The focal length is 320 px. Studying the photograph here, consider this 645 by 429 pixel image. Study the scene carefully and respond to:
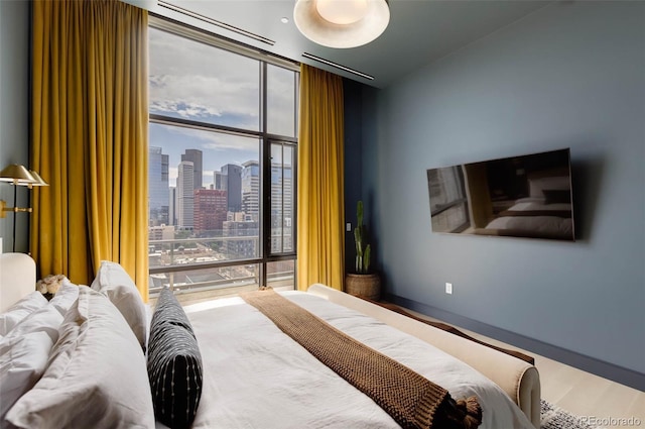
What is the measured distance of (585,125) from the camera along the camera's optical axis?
242cm

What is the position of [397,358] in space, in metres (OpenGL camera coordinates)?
(0.32, -0.61, -1.34)

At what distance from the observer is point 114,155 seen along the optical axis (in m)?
2.80

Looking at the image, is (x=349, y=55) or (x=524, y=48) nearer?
(x=524, y=48)

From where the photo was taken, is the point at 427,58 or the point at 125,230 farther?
the point at 427,58

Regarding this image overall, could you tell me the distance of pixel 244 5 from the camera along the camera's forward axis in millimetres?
2576

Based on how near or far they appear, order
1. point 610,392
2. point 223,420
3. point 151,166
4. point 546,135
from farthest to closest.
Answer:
point 151,166 > point 546,135 > point 610,392 > point 223,420

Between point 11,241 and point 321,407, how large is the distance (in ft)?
8.69

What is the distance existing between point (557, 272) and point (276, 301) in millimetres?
2275

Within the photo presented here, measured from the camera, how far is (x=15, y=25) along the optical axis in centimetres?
239

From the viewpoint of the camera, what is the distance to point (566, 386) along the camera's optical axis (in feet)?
7.23

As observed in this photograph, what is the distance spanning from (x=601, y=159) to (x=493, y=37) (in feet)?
4.94

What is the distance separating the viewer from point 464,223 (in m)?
3.16

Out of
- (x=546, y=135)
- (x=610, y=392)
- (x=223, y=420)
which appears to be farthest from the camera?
(x=546, y=135)

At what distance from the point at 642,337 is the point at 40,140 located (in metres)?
4.63

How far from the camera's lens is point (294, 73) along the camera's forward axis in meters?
4.05

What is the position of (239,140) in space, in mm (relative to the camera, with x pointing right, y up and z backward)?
(-988, 874, -3750)

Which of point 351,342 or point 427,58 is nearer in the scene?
point 351,342

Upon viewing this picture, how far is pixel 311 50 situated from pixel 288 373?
3.12 m

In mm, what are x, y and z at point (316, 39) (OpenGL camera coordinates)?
(-33, 1042, -1885)

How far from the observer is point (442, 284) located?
349 cm

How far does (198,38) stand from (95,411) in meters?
3.64

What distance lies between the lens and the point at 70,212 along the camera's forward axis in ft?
8.54
